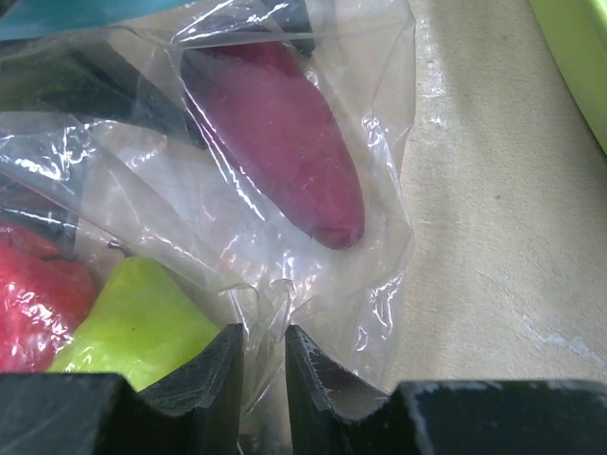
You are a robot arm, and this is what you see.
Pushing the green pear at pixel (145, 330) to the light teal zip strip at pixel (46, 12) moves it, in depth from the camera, closer
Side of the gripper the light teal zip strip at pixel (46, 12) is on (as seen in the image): left
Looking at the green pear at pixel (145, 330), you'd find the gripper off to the right in this shot.
